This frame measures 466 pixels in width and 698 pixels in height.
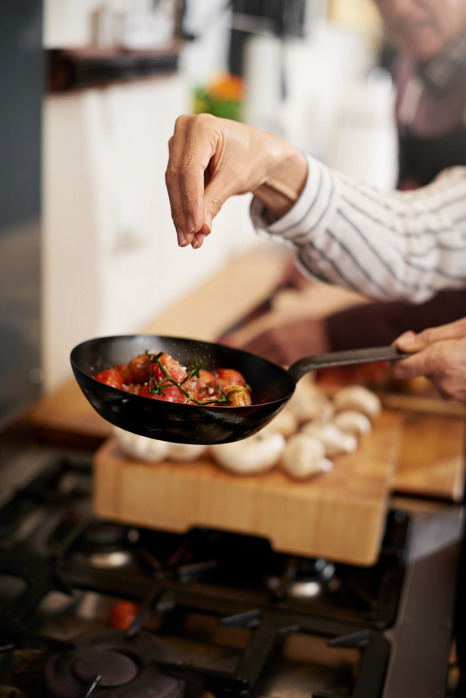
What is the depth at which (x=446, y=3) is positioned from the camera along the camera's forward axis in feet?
4.82

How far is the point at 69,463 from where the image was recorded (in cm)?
106

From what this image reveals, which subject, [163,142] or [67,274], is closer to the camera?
[67,274]

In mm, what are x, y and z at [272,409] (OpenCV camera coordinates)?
(31, 48, 569)

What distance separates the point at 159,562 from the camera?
84cm

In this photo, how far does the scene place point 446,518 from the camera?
38.9 inches

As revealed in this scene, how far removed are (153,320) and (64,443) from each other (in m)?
0.54

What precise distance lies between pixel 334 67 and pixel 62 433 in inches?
92.4

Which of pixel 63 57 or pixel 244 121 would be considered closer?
pixel 63 57

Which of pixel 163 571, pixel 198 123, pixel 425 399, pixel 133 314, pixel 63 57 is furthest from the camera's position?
pixel 133 314

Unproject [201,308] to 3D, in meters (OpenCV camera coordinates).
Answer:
(-0.07, -0.10, 1.71)

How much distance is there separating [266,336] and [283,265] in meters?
0.90

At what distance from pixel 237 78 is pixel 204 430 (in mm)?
1682

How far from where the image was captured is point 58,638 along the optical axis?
70 cm

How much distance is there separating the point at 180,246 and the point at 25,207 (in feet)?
1.91

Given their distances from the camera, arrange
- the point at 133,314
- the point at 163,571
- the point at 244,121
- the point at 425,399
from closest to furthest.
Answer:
the point at 163,571
the point at 425,399
the point at 133,314
the point at 244,121

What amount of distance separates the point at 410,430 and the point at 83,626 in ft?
2.18

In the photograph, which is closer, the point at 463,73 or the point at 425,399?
the point at 425,399

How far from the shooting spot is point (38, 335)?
3.78 ft

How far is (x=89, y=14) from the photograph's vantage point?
1188mm

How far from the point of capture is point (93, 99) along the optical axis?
1233mm

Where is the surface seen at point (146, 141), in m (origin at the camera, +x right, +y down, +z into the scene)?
(-0.17, -0.42, 1.47)

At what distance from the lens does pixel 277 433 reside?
931 mm
